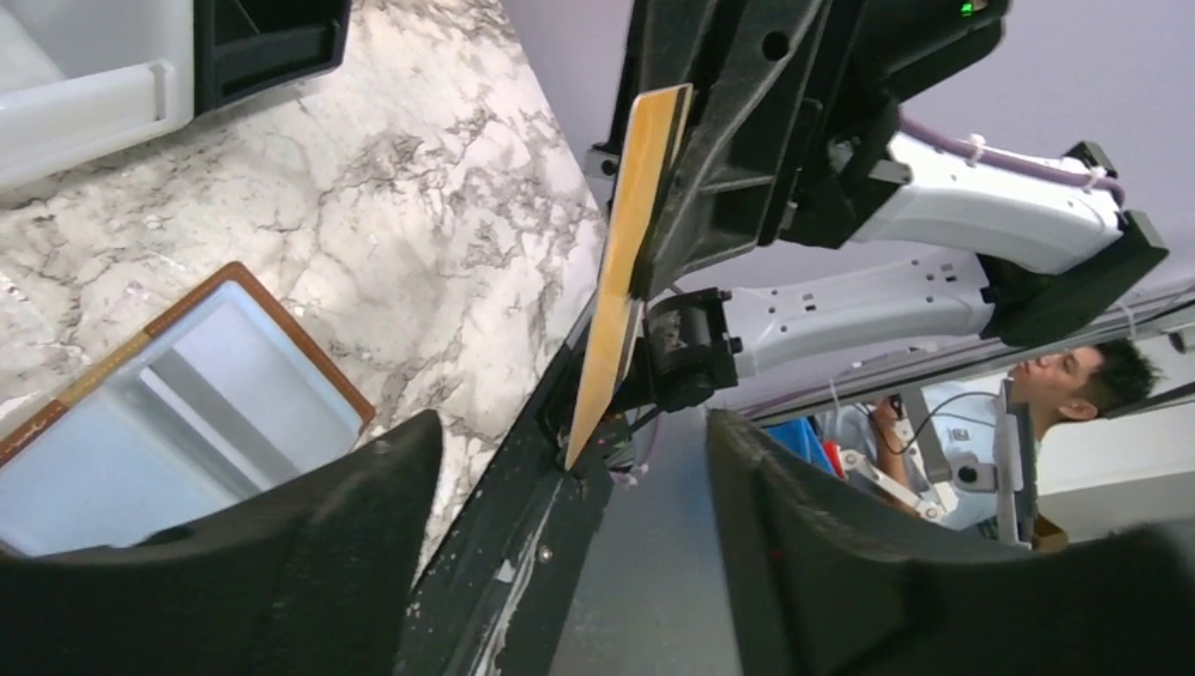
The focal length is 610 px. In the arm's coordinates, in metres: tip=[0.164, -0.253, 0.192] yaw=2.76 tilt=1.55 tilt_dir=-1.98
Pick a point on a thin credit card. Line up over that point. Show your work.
Thin credit card: at (661, 106)
Spot straight below the gripper: (146, 553)
Gap right in the image ~ -0.028 m (as if seen from straight overhead; perspective puts the point's pixel right of the landing spot)
Gap up in the image ~ 0.064 m
Image right, in the arm's axes = (cos(yaw), sin(yaw)) = (cos(2.76), sin(2.76)) = (-0.928, 0.372)
Image up, in the arm's axes = (-sin(yaw), cos(yaw)) = (-0.372, -0.928)
Move = gap right * image right + gap up * image up = -0.028 * (-0.928, 0.372) + 0.064 * (-0.372, -0.928) = (0.002, -0.070) m
Target = tip + move = (0.164, -0.253) + (0.002, -0.070) = (0.166, -0.323) m
Length of the move = sqrt(0.002**2 + (-0.070)**2) = 0.070 m
Lined up before moving (within 0.02 m)? 0.070 >= 0.02, so no
